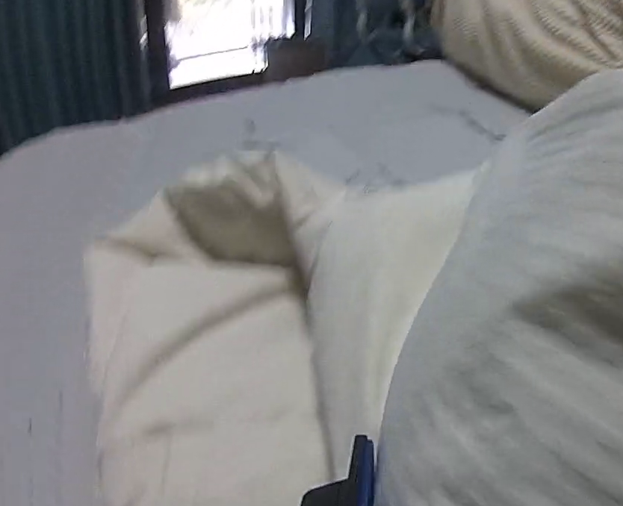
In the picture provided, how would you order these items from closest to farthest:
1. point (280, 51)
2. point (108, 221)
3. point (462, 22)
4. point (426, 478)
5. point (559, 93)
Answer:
point (426, 478) → point (108, 221) → point (559, 93) → point (462, 22) → point (280, 51)

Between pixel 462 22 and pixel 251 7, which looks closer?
pixel 462 22

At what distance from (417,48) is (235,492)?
140.9 centimetres

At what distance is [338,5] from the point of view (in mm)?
1886

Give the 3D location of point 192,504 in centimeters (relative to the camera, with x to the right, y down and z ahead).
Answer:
(-4.8, 9.0, 14.9)

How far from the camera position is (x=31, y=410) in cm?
24.8

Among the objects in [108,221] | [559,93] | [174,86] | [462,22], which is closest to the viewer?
[108,221]

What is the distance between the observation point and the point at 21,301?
0.35 meters

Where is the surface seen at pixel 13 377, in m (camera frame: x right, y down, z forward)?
(-0.221, 0.075, 0.274)

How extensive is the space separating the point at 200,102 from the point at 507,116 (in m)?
0.54

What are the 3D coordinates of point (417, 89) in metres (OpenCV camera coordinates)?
(0.182, -0.310, 0.808)

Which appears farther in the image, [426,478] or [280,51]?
[280,51]

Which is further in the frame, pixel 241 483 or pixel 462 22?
pixel 462 22

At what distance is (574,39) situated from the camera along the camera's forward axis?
2.040 ft

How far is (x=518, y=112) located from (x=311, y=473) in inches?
30.48

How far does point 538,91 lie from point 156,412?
790 mm

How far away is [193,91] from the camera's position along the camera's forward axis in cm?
223.1

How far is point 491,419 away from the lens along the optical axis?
67mm

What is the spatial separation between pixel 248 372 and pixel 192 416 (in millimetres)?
33

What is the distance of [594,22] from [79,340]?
82.0 cm

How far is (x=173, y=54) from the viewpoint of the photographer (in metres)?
2.20

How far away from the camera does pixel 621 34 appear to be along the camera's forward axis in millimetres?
560

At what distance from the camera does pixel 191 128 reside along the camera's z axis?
68.6cm
